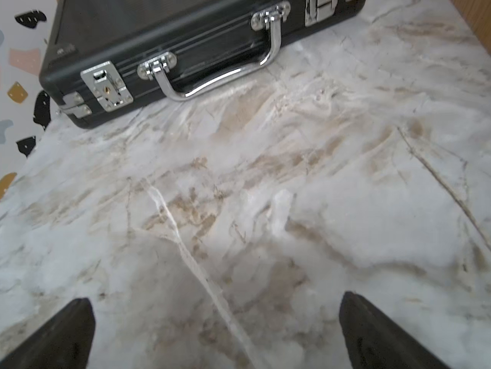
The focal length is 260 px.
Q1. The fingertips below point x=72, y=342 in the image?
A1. no

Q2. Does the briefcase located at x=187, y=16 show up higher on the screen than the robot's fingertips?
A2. yes

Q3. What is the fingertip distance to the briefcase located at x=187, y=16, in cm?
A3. around 19.7 cm

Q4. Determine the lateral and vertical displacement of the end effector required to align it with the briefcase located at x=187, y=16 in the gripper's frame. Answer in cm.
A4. 2.4 cm to the left and 9.4 cm up

